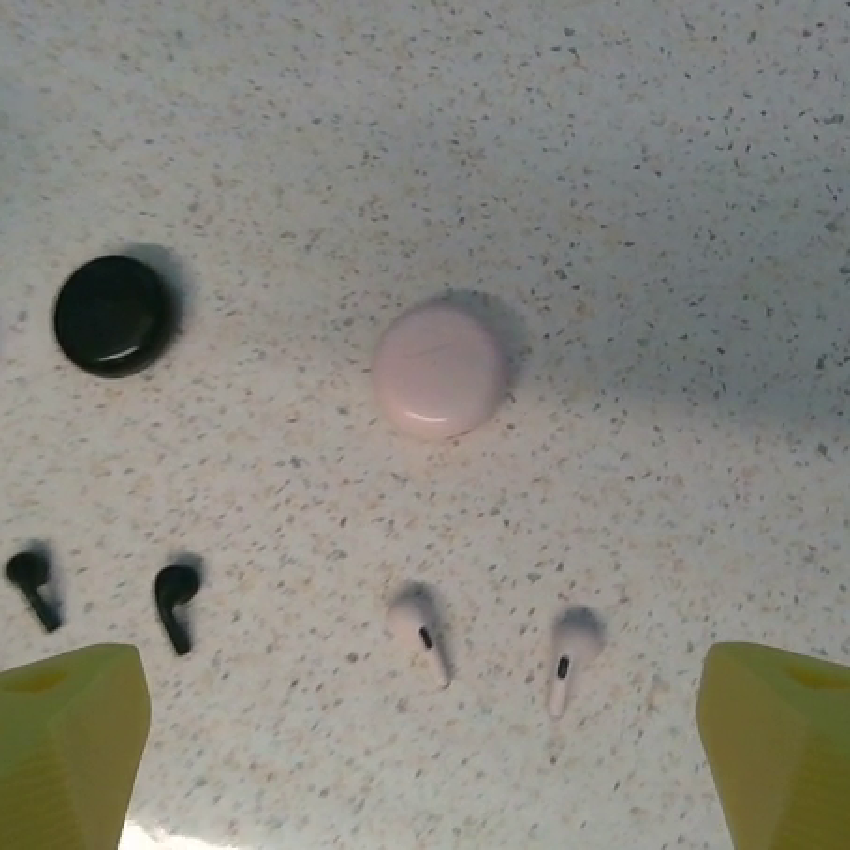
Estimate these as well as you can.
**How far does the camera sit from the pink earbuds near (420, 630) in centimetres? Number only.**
24.5

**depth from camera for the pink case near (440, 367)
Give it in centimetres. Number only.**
25.9

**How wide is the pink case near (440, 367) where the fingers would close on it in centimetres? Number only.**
4.8

